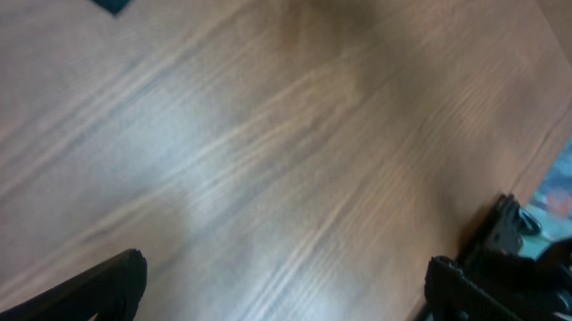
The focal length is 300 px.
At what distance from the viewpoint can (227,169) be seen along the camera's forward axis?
34.5 centimetres

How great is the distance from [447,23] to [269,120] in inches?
15.59

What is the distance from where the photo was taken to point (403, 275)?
0.423 meters

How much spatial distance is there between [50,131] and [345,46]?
37.3 cm

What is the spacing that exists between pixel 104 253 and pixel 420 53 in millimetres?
523

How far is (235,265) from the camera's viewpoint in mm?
336

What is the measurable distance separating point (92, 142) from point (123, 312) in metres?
0.267

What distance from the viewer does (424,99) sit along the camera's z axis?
47.9cm

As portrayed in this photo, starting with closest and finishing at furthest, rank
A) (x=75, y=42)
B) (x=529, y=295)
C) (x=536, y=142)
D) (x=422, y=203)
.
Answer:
(x=75, y=42) → (x=529, y=295) → (x=422, y=203) → (x=536, y=142)

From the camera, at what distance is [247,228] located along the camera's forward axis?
13.63 inches

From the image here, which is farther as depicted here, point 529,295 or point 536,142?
point 536,142

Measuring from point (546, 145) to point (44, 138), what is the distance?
830 mm

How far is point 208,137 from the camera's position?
0.341 metres

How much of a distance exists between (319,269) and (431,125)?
294 mm

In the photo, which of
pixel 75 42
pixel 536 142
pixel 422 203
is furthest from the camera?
pixel 536 142

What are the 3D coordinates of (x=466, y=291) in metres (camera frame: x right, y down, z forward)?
(0.046, 0.033, 0.074)

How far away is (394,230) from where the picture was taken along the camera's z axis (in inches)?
16.78

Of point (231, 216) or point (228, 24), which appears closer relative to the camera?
point (231, 216)

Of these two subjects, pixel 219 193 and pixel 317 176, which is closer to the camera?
pixel 219 193

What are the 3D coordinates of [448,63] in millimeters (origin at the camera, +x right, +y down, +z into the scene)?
(284, -170, 512)

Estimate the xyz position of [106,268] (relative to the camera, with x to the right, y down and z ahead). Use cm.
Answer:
(-4.7, 2.8, 7.7)

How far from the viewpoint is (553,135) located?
61.1cm

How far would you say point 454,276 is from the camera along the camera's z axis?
8.0cm
